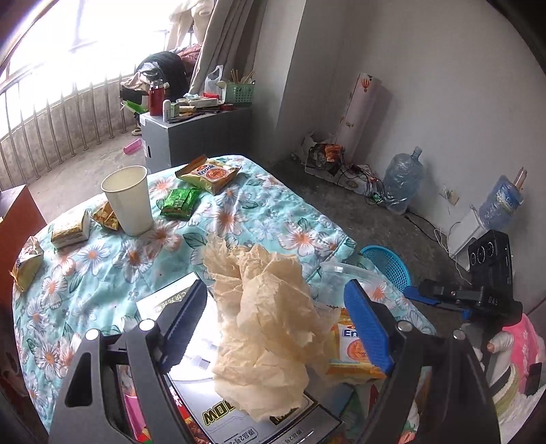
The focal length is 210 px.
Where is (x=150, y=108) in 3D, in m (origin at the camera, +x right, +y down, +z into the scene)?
(-0.635, -0.625, 0.815)

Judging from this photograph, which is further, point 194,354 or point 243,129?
point 243,129

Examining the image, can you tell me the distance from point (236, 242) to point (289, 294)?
0.176 m

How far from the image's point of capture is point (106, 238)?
24.4 cm

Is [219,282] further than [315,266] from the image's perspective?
No

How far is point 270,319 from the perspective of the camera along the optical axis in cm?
9.6

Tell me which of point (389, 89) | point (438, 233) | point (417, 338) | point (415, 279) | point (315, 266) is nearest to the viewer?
point (417, 338)

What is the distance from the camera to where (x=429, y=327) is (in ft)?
0.840

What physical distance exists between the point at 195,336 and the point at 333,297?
19.0 centimetres

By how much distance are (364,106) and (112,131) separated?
222.1 centimetres

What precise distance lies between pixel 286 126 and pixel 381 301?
50.63 inches

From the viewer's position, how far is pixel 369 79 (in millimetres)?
979

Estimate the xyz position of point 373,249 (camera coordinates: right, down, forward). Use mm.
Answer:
(390, 77, 754)

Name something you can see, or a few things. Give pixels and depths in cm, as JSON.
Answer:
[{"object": "orange snack bag", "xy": [210, 172], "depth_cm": 37.7}, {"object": "green packet", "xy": [181, 203], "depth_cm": 30.6}, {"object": "grey cabinet", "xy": [191, 133], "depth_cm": 86.8}, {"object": "paper cup", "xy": [128, 200], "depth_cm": 22.1}, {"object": "flowered table cloth", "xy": [102, 266], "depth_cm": 21.3}]

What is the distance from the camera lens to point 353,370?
4.61 inches

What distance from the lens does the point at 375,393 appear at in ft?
0.478

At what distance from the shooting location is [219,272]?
185 millimetres

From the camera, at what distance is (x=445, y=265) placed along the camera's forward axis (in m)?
1.083
